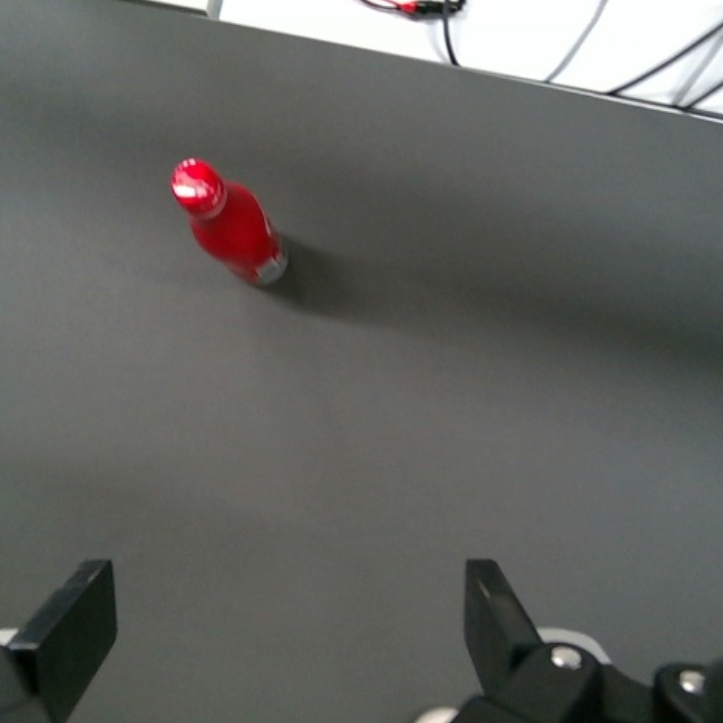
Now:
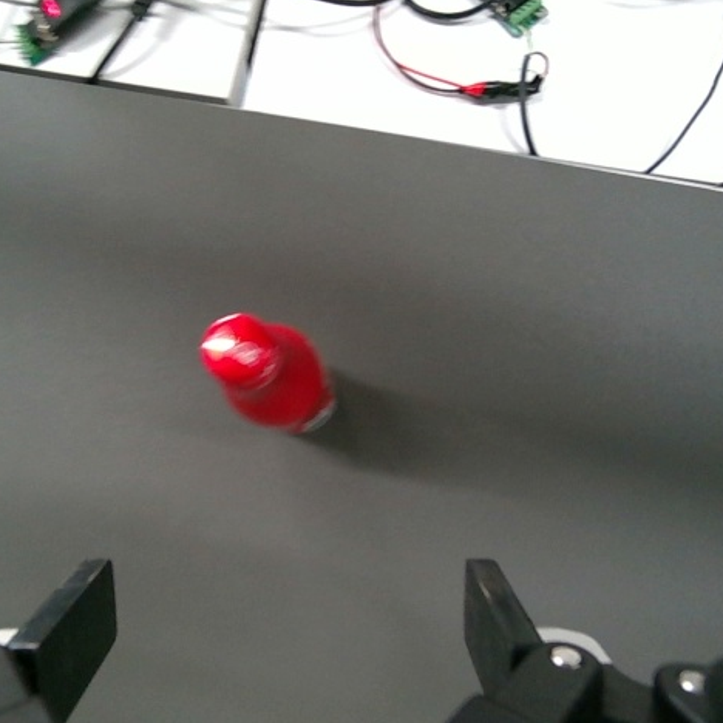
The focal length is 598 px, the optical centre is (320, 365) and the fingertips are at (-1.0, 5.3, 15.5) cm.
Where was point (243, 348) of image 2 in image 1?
[199, 185]
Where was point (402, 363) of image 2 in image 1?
[341, 232]
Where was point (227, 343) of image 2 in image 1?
[189, 184]
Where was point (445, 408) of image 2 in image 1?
[374, 267]
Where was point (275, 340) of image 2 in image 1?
[226, 186]
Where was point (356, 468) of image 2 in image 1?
[302, 311]
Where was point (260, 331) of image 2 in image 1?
[214, 177]
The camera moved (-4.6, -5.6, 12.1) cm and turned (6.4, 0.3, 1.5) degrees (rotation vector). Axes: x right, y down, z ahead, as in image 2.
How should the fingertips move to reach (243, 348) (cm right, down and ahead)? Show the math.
In image 1: (199, 185)
Lens distortion: small
Without the rotation = (199, 185) rotated by (-6.4, -0.3, -1.5) degrees = (195, 259)
Shift in y = 259 − 348 = -89 px
Pixels from centre = 259 − 365 = -106 px
Depth = (focal length × move down − pixels from centre × move ahead) ÷ shift = (598 × (-5.6) − (-106) × 12.1) ÷ (-89) = (-3348.8 − (-1282.6)) ÷ (-89) = -2066.2 ÷ (-89) = 23.2 cm
Right of the camera = (x − centre x) × depth ÷ focal length = (243 − 320) × 23.2 ÷ 598 = -3.0 cm
Down from the camera = (y − centre y) × depth ÷ focal length = (348 − 365) × 23.2 ÷ 598 = -0.7 cm
From the fingertips = (right, down, depth) − fingertips = (-3.0, -0.7, 23.2) − (-1.0, 5.3, 15.5) = (-2.0, -6.0, 7.7) cm
Is that point where the fingertips would close? no
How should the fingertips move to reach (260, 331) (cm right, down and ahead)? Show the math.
In image 1: (214, 177)
Lens distortion: small
Without the rotation = (214, 177) rotated by (-6.4, -0.3, -1.5) degrees = (210, 251)
Shift in y = 251 − 331 = -80 px
Pixels from centre = 251 − 365 = -114 px
Depth = (focal length × move down − pixels from centre × move ahead) ÷ shift = (598 × (-5.6) − (-114) × 12.1) ÷ (-80) = (-3348.8 − (-1379.4)) ÷ (-80) = -1969.4 ÷ (-80) = 24.6 cm
Right of the camera = (x − centre x) × depth ÷ focal length = (260 − 320) × 24.6 ÷ 598 = -2.5 cm
Down from the camera = (y − centre y) × depth ÷ focal length = (331 − 365) × 24.6 ÷ 598 = -1.4 cm
From the fingertips = (right, down, depth) − fingertips = (-2.5, -1.4, 24.6) − (-1.0, 5.3, 15.5) = (-1.5, -6.7, 9.1) cm
Is that point where the fingertips would close? no
